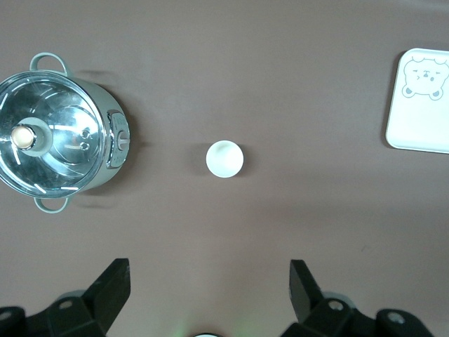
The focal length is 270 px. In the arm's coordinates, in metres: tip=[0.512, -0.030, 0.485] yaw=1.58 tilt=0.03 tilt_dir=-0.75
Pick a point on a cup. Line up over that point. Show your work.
Cup: pixel (225, 154)
Spot straight below the gripper: (226, 175)
Error right in the image ≈ 0.000 m
Error up in the image ≈ 0.053 m
Image right, in the arm's axes = (cos(yaw), sin(yaw)) = (cos(1.58), sin(1.58)) = (-0.009, 1.000)
Image up, in the arm's axes = (-sin(yaw), cos(yaw)) = (-1.000, -0.009)
Move = error right · image right + error up · image up = 0.000 · (-0.009, 1.000) + 0.053 · (-1.000, -0.009) = (-0.053, 0.000) m
Goal = tip + move = (0.512, -0.030) + (-0.053, 0.000) = (0.459, -0.030) m
Length of the move = √((-0.053)² + 0.000²) = 0.053 m
Lined up before the move (within 0.02 m)? 0.053 ≥ 0.02, so no
